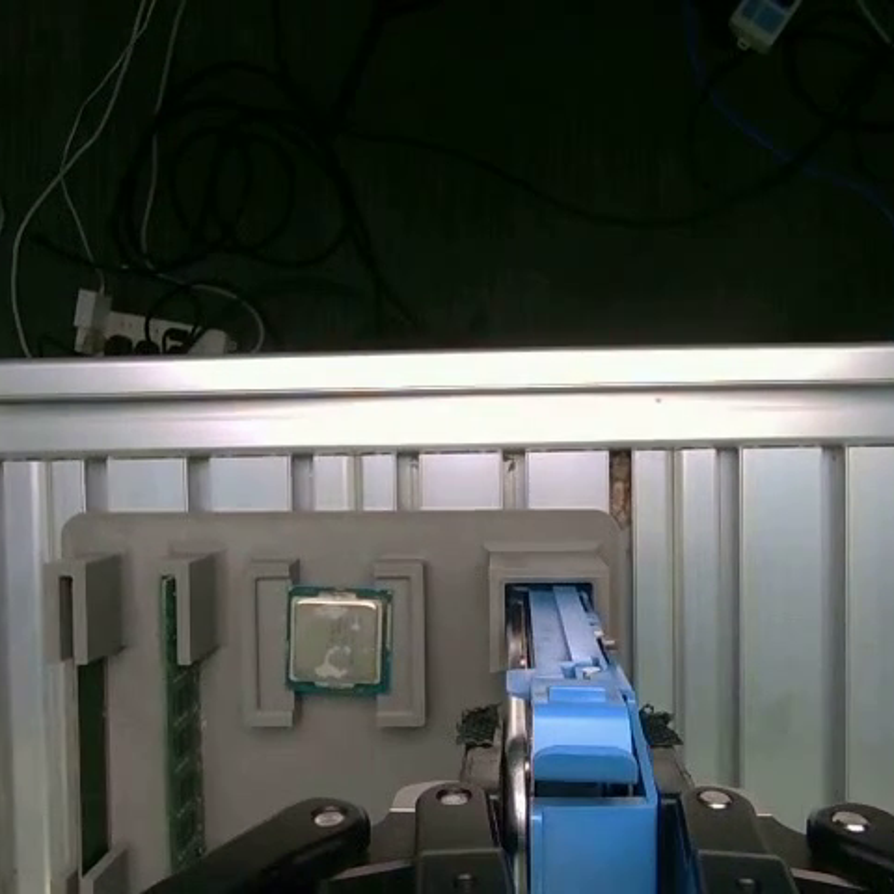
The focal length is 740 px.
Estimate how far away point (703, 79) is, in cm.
107.0
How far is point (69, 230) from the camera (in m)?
1.115
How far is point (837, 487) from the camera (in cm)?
27.3
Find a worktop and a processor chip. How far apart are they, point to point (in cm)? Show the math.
Worktop: pixel (876, 617), depth ≈ 27.3 cm
Processor chip: pixel (339, 639), depth ≈ 25.5 cm
Gap across the image ≈ 19.6 cm
Depth gap = 27.3 - 25.5 = 1.8 cm
Distance = sqrt(gap across the image^2 + depth gap^2) = sqrt(19.6^2 + 1.8^2) = 19.7 cm
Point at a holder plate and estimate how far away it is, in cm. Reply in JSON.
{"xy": [133, 541], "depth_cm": 26.7}
